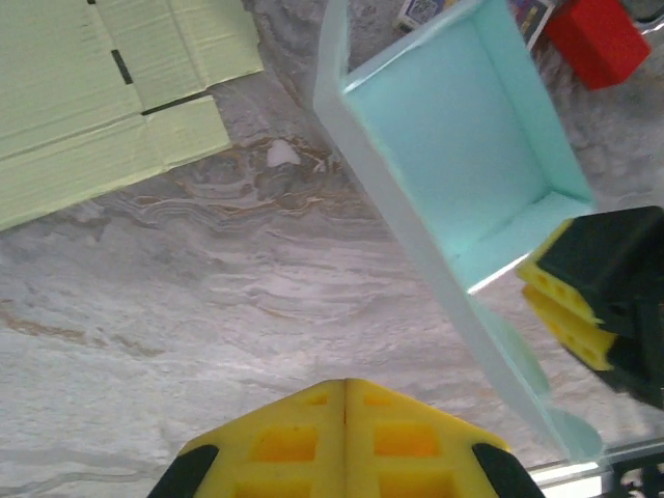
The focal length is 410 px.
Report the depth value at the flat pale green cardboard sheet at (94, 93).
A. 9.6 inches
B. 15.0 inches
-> A
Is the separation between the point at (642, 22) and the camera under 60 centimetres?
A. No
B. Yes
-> B
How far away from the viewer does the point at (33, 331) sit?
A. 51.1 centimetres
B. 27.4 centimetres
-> B
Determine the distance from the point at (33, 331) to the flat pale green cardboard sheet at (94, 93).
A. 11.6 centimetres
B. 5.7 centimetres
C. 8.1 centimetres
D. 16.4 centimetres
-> D
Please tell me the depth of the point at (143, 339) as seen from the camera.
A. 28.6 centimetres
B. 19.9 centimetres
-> A
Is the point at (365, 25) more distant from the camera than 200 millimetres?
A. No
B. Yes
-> B
